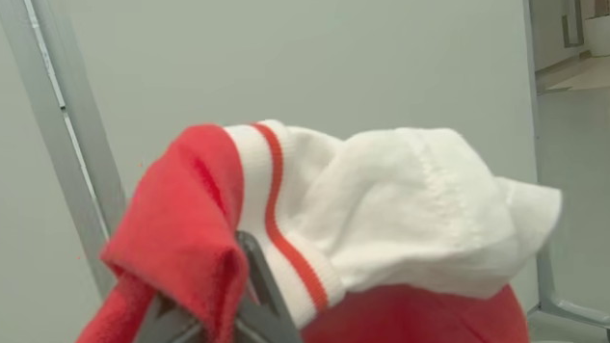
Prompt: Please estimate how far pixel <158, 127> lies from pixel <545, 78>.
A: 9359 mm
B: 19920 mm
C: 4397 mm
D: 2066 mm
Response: C

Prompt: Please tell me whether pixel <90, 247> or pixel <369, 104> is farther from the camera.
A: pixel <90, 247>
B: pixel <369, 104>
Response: B

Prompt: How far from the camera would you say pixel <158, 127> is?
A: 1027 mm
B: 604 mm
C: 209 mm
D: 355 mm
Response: B

